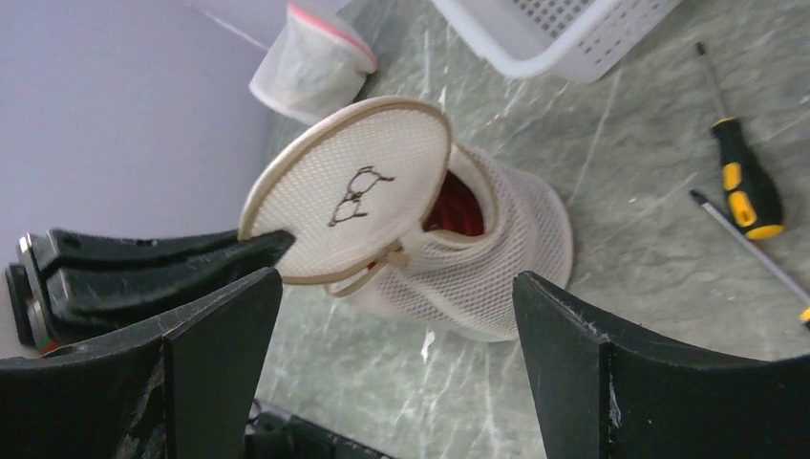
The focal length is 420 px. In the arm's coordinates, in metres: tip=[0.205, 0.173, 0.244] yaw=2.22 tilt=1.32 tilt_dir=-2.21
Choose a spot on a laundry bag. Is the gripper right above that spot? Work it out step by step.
Laundry bag: pixel (420, 222)
Spot straight below the gripper: (640, 323)
Gap right in the picture ≈ -0.108 m
Gap up in the picture ≈ 0.077 m
Picture right, in the arm's axes = (cos(yaw), sin(yaw)) = (cos(2.22), sin(2.22)) = (-0.605, 0.797)
Picture up, in the arm's axes = (-sin(yaw), cos(yaw)) = (-0.797, -0.605)
Move = gap right · picture right + gap up · picture up = -0.108 · (-0.605, 0.797) + 0.077 · (-0.797, -0.605) = (0.004, -0.133) m
New position = tip + move = (0.205, 0.173) + (0.004, -0.133) = (0.209, 0.040) m
Length of the move = √(0.004² + (-0.133)²) = 0.133 m
Lined up (within 0.02 m)? 0.133 ≥ 0.02, so no
